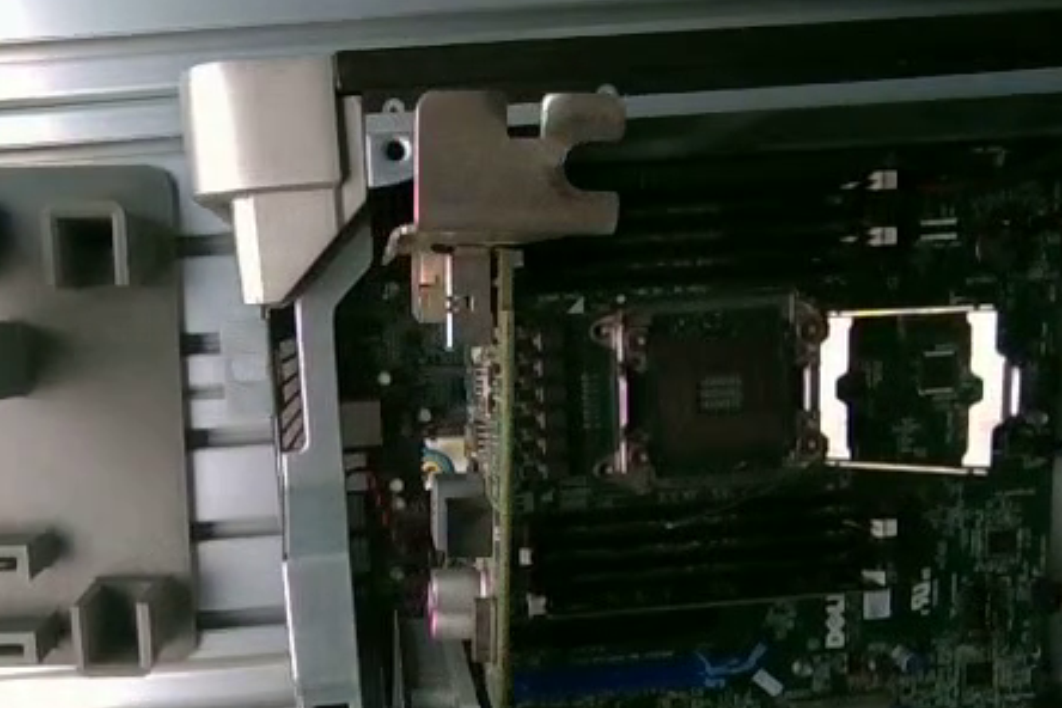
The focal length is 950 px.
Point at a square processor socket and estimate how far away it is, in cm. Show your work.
Position in the image: (716, 374)
Edge pixels: (617, 392), (817, 383)
Apparent size = √((817 − 617)² + (392 − 383)²) = 200 px
Actual size ≈ 8.1 cm
Depth = focal length × actual size / apparent size = 950 × 8.1 / 200 = 38.5 cm
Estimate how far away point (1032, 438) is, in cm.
38.8
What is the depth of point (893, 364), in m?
0.382
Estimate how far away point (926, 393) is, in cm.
38.3
